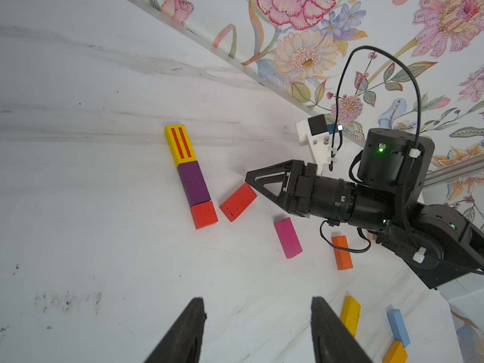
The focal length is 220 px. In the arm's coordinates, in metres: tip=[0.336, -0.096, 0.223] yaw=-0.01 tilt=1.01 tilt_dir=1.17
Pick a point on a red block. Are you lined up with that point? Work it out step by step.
Red block: pixel (202, 211)
Going straight down, the gripper lands at: (167, 300)
Offset right in the image: about 0.026 m
Offset up in the image: about 0.105 m
Image right, in the arm's axes = (cos(yaw), sin(yaw)) = (cos(-0.01), sin(-0.01)) = (1.000, -0.010)
Image up, in the arm's axes = (-sin(yaw), cos(yaw)) = (0.010, 1.000)
Move = offset right * image right + offset up * image up = 0.026 * (1.000, -0.010) + 0.105 * (0.010, 1.000) = (0.027, 0.105) m
New position = tip + move = (0.336, -0.096) + (0.027, 0.105) = (0.363, 0.009) m
Length of the move = sqrt(0.027^2 + 0.105^2) = 0.108 m
Lined up (within 0.02 m)? 0.108 >= 0.02, so no
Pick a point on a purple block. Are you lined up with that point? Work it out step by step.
Purple block: pixel (195, 189)
Going straight down, the gripper lands at: (167, 300)
Offset right in the image: about 0.014 m
Offset up in the image: about 0.133 m
Image right, in the arm's axes = (cos(yaw), sin(yaw)) = (cos(-0.01), sin(-0.01)) = (1.000, -0.010)
Image up, in the arm's axes = (-sin(yaw), cos(yaw)) = (0.010, 1.000)
Move = offset right * image right + offset up * image up = 0.014 * (1.000, -0.010) + 0.133 * (0.010, 1.000) = (0.015, 0.133) m
New position = tip + move = (0.336, -0.096) + (0.015, 0.133) = (0.351, 0.037) m
Length of the move = sqrt(0.015^2 + 0.133^2) = 0.134 m
Lined up (within 0.02 m)? 0.134 >= 0.02, so no
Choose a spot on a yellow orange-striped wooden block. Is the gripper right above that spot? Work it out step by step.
Yellow orange-striped wooden block: pixel (178, 140)
Going straight down, the gripper lands at: (167, 300)
Offset right in the image: about -0.021 m (as if seen from straight overhead; perspective puts the point's pixel right of the landing spot)
Offset up in the image: about 0.200 m
Image right, in the arm's axes = (cos(yaw), sin(yaw)) = (cos(-0.01), sin(-0.01)) = (1.000, -0.010)
Image up, in the arm's axes = (-sin(yaw), cos(yaw)) = (0.010, 1.000)
Move = offset right * image right + offset up * image up = -0.021 * (1.000, -0.010) + 0.200 * (0.010, 1.000) = (-0.019, 0.200) m
New position = tip + move = (0.336, -0.096) + (-0.019, 0.200) = (0.317, 0.104) m
Length of the move = sqrt((-0.019)^2 + 0.200^2) = 0.201 m
Lined up (within 0.02 m)? 0.201 >= 0.02, so no
